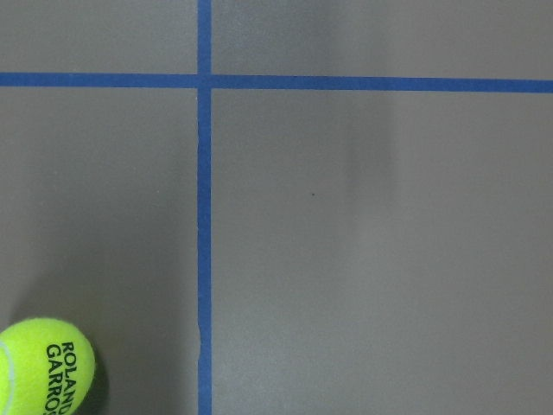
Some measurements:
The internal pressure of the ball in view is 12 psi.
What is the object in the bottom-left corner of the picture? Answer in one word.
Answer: Ball
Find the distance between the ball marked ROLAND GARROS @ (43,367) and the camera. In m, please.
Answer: approximately 0.239 meters
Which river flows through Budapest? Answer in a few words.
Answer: The Danube
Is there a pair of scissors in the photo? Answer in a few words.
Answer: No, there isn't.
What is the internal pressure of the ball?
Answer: The ball's internal pressure is 12 psi.
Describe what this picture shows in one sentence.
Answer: A yellow-green tennis ball sits at the lower left of a plain grey surface crossed by two blue lines.
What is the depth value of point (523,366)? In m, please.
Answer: approximately 0.320 meters
